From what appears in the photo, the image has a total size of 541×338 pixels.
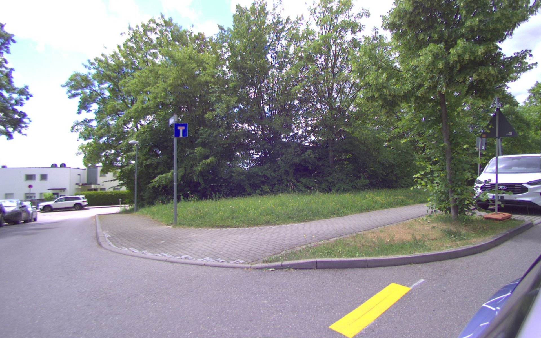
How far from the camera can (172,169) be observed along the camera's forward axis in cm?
1531

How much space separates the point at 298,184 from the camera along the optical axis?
1649 cm

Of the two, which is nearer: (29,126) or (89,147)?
(29,126)

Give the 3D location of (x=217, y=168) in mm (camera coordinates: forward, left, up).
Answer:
(15866, 2826, -163)

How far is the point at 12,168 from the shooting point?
40.5m

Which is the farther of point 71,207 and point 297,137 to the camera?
point 71,207

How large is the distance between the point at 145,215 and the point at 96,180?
40.0 meters

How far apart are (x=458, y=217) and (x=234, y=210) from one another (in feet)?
19.3

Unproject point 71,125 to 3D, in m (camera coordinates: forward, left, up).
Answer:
(20.93, 14.62, 2.90)

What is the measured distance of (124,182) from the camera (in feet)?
71.5

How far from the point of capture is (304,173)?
1758cm

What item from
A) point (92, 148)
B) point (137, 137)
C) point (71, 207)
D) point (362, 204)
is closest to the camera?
point (362, 204)

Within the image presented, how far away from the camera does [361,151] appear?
1796cm

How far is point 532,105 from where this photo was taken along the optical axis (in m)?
29.9

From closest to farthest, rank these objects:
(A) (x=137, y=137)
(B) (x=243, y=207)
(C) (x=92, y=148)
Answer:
(B) (x=243, y=207) → (A) (x=137, y=137) → (C) (x=92, y=148)

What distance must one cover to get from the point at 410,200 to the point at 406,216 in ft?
11.8

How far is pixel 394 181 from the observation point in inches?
730

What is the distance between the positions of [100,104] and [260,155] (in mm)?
13658

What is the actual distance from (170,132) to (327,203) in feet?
37.3

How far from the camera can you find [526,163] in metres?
10.4

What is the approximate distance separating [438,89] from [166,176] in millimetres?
13213

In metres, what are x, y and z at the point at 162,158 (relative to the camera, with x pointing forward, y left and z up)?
(16.91, 6.30, 0.42)
